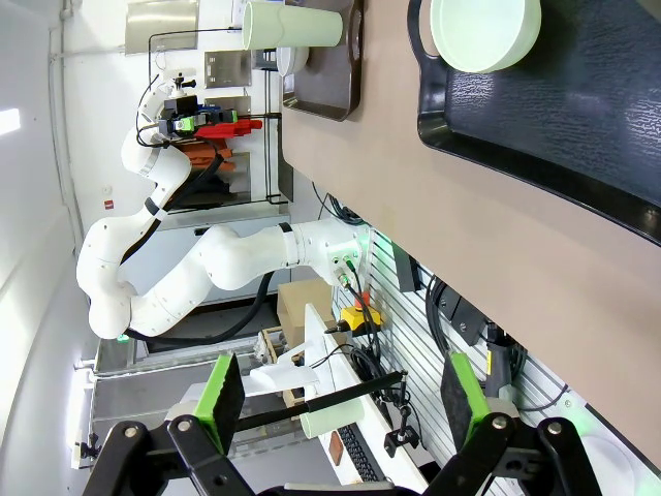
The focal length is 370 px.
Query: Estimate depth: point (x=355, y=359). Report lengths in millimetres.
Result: I'd say 1021 mm.
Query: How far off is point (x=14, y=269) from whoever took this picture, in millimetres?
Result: I'd say 2167 mm.
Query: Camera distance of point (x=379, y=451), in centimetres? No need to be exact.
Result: Depth: 88 cm.
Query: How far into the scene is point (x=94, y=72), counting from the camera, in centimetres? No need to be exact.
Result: The depth is 339 cm.
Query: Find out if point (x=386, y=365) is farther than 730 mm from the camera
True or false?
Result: true
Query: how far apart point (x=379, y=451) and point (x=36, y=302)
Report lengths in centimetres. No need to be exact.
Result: I'd say 309 cm.
